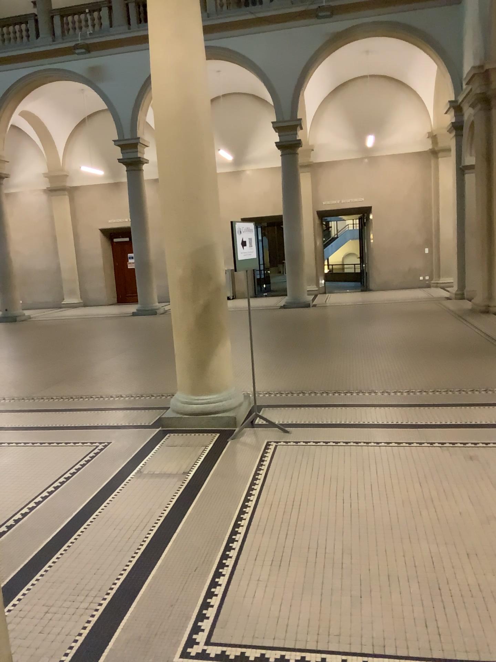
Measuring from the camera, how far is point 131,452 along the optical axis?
4.41 metres

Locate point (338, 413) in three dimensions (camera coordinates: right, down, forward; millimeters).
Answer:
(832, 817, 4980)

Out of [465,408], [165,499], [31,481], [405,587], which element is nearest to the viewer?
[405,587]

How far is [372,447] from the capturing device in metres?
4.19

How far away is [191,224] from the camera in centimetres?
480

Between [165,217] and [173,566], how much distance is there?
3075mm

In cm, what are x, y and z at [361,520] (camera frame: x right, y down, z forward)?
(65, 112, 313)

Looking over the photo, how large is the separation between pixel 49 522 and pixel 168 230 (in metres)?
2.66

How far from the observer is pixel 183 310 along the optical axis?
4.94 metres

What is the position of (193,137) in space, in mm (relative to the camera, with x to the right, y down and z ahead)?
(-456, -1603, 4711)

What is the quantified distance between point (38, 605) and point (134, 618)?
0.49 meters

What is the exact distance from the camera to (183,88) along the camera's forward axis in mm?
4680

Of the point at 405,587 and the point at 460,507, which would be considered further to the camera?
the point at 460,507

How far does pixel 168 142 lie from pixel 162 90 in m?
0.46

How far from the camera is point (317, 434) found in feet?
14.9

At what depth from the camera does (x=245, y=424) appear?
490cm

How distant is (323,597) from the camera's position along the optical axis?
2.46 meters

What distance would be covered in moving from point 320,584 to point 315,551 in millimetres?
286

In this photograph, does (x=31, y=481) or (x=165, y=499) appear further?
(x=31, y=481)

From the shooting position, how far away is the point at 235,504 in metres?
3.43

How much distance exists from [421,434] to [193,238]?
2512 millimetres

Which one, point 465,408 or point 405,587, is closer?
point 405,587

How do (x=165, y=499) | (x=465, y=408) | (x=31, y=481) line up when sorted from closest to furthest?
(x=165, y=499) → (x=31, y=481) → (x=465, y=408)
